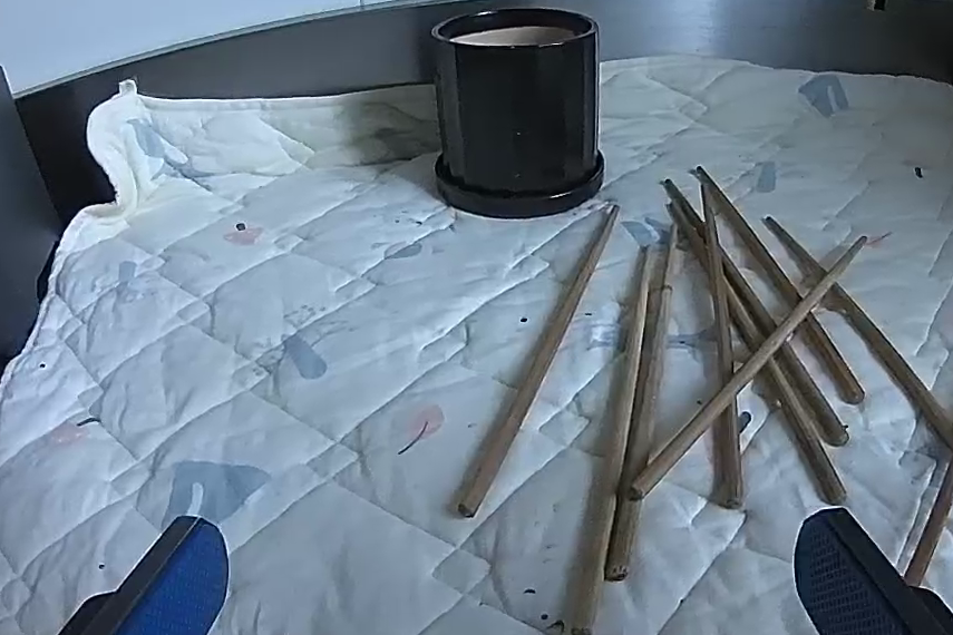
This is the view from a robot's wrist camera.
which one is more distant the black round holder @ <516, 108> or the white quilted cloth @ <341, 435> black round holder
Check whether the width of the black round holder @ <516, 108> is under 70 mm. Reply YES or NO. NO
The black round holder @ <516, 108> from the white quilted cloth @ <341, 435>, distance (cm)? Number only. 21.6
